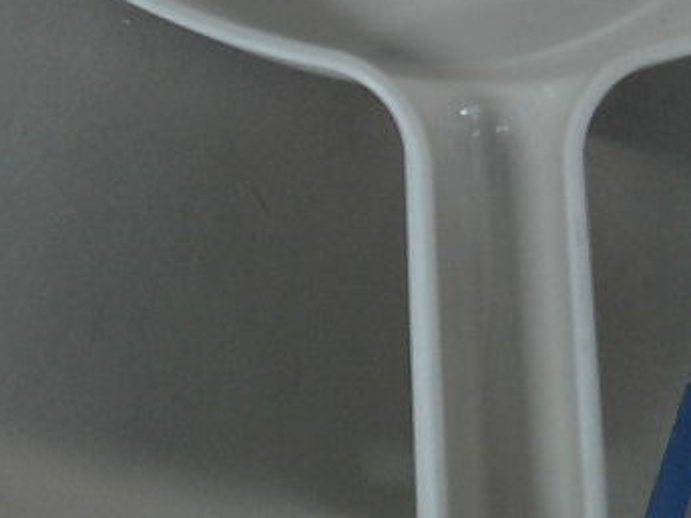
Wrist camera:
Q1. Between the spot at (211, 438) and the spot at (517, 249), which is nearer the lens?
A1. spot at (517, 249)

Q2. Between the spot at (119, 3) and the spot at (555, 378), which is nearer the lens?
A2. spot at (555, 378)

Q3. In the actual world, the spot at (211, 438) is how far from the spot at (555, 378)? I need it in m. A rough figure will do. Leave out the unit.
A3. 0.12

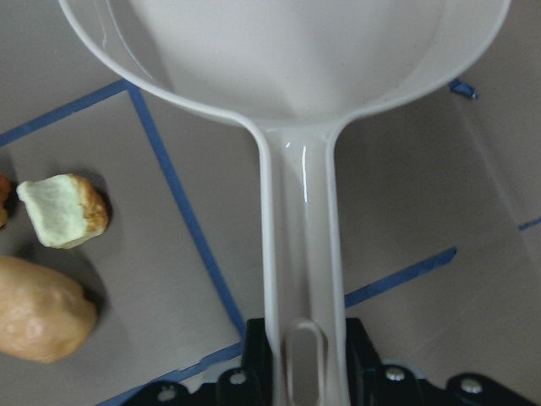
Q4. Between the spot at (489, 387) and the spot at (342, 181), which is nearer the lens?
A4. spot at (489, 387)

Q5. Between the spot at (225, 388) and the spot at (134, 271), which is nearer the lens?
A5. spot at (225, 388)

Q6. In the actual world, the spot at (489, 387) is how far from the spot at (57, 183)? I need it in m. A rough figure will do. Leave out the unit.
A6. 0.31

